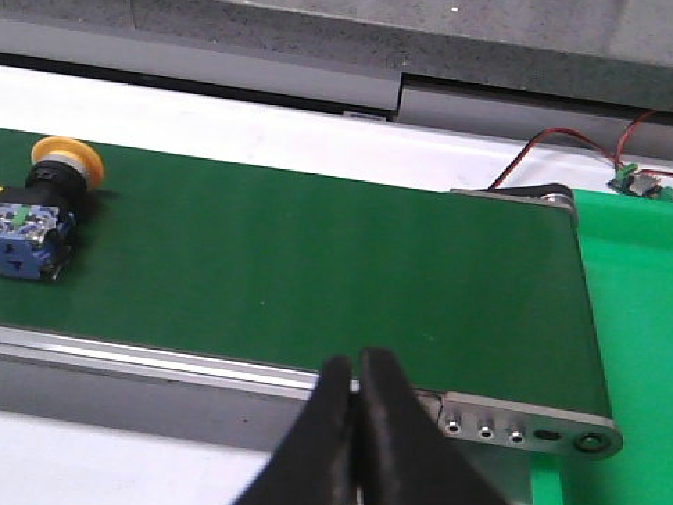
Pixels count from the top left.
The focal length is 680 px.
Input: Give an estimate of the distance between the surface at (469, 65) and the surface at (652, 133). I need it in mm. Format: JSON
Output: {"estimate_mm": 160}
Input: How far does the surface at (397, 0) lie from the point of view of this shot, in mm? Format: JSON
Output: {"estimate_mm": 522}
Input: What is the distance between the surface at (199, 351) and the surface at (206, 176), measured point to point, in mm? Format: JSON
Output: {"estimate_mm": 124}
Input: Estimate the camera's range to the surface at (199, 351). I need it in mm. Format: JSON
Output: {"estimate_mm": 317}
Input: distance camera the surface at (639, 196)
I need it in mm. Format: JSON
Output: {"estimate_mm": 490}
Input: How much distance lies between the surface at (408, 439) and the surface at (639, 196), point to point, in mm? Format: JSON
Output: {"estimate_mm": 462}
